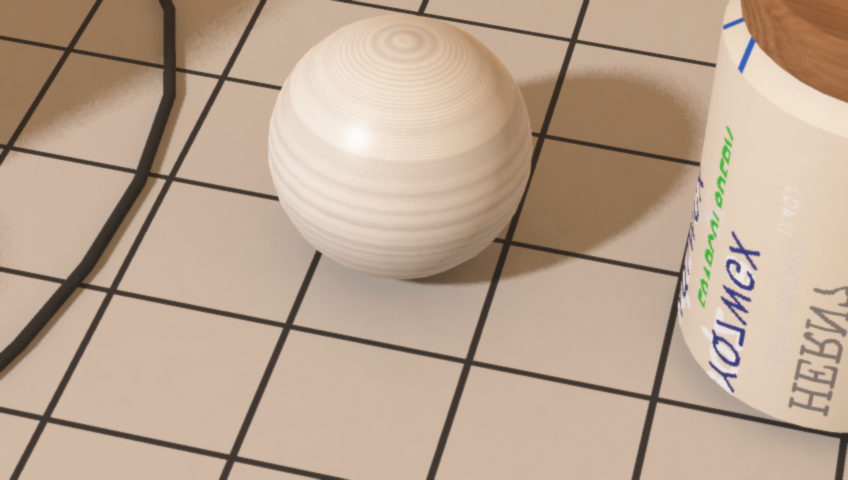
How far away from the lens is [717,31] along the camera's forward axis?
650mm

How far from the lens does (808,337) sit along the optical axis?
50.3cm

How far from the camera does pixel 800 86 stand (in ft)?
1.540

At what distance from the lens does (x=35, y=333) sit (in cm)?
53.9

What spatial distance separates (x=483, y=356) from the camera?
1.781 ft

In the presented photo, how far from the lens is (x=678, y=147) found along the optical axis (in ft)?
1.995

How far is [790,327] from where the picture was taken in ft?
1.650

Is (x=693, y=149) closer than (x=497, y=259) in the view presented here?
No

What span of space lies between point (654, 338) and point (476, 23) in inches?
5.50

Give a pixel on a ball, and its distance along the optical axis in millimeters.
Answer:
(400, 146), 517 millimeters

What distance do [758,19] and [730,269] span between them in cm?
6.5

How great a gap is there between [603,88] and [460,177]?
0.384 feet

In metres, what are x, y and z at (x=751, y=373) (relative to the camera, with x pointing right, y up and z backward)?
(0.078, -0.032, -0.519)

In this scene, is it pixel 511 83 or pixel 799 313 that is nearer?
pixel 799 313

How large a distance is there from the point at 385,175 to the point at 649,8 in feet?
0.553

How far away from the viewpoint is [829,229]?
481 millimetres

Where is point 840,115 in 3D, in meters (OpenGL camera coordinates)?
(0.089, 0.027, -0.465)

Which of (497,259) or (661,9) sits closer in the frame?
(497,259)
